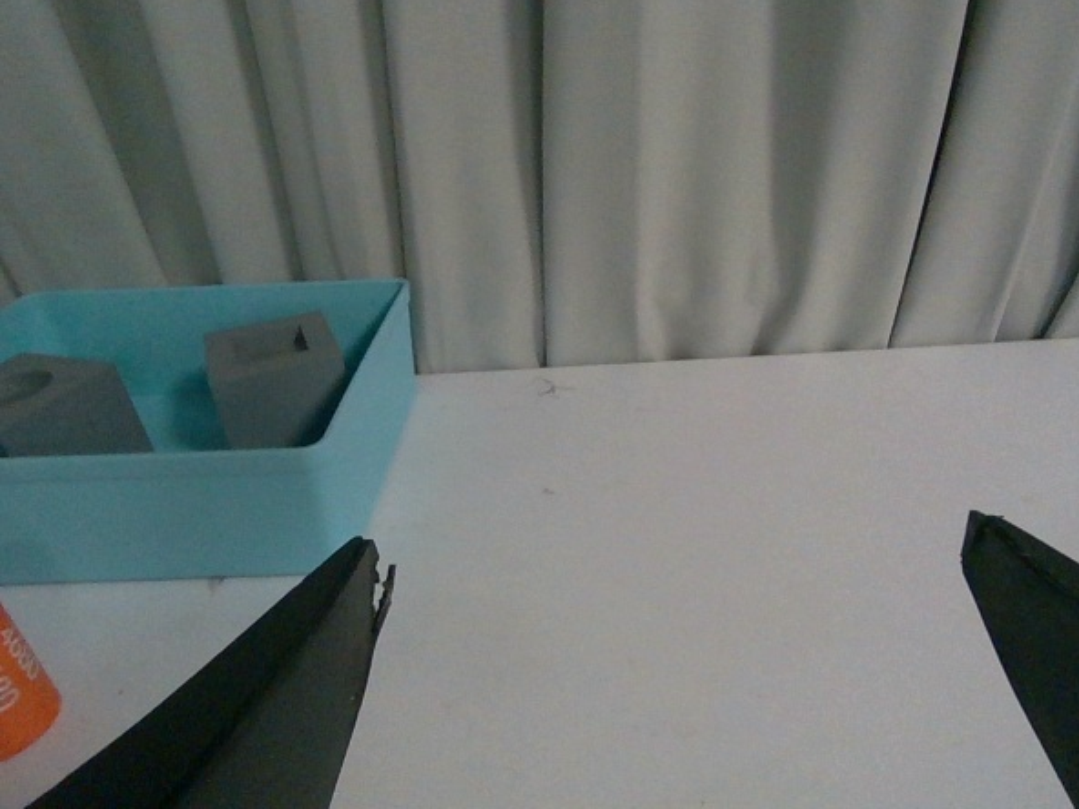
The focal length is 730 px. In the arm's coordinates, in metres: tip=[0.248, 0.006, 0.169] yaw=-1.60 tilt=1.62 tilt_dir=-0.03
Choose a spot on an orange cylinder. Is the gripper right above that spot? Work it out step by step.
Orange cylinder: pixel (30, 700)
Where the gripper would land: below the image
Offset right in the image ≈ -0.290 m
Offset up in the image ≈ 0.161 m
Image right, in the arm's axes = (cos(yaw), sin(yaw)) = (cos(-1.60), sin(-1.60)) = (-0.029, -1.000)
Image up, in the arm's axes = (-sin(yaw), cos(yaw)) = (1.000, -0.029)
Move = offset right * image right + offset up * image up = -0.290 * (-0.029, -1.000) + 0.161 * (1.000, -0.029) = (0.169, 0.285) m
Target = tip + move = (0.248, 0.006) + (0.169, 0.285) = (0.417, 0.291) m
Distance to move = sqrt(0.169^2 + 0.285^2) = 0.331 m
Lined up (within 0.02 m)? 0.331 >= 0.02, so no
